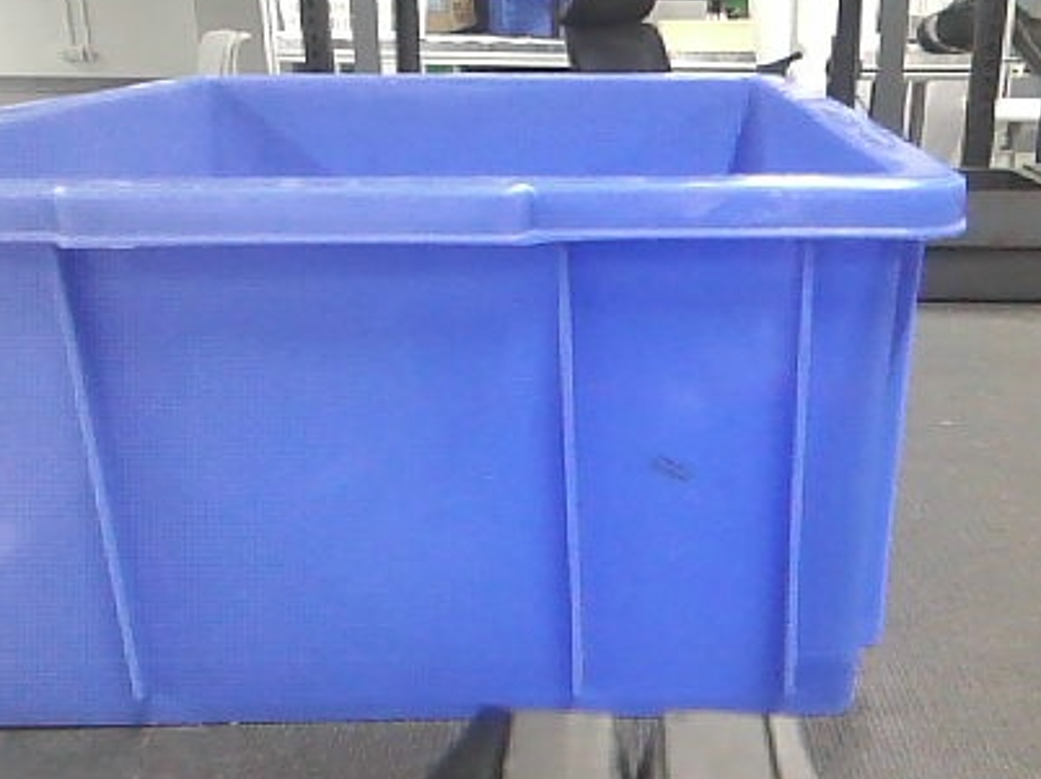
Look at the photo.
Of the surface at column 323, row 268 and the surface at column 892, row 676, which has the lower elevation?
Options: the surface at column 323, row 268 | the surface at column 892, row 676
the surface at column 892, row 676
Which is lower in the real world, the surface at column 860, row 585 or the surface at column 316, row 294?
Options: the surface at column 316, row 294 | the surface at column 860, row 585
the surface at column 860, row 585
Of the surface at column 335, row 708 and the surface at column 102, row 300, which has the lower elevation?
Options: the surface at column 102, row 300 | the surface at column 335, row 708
the surface at column 335, row 708
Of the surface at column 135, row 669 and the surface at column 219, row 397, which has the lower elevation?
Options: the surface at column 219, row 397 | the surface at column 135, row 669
the surface at column 135, row 669
